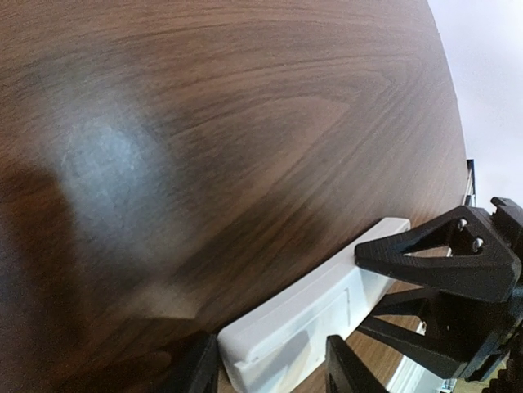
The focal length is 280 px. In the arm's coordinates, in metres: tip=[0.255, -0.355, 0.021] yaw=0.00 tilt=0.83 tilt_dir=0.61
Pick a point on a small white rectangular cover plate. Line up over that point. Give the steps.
Small white rectangular cover plate: pixel (273, 347)
Where the gripper would land: (271, 347)
Gap right in the picture ≈ -0.003 m
Gap up in the picture ≈ 0.003 m
Picture right, in the arm's axes = (cos(yaw), sin(yaw)) = (cos(0.00), sin(0.00)) = (1.000, 0.000)
Picture up, in the arm's axes = (-sin(yaw), cos(yaw)) = (0.000, 1.000)
Move = gap right * picture right + gap up * picture up = -0.003 * (1.000, 0.000) + 0.003 * (0.000, 1.000) = (-0.003, 0.003) m
Goal = tip + move = (0.255, -0.355) + (-0.003, 0.003) = (0.252, -0.352) m
Distance to move = sqrt((-0.003)^2 + 0.003^2) = 0.004 m
Already lined up (within 0.02 m)? 0.004 < 0.02, so yes
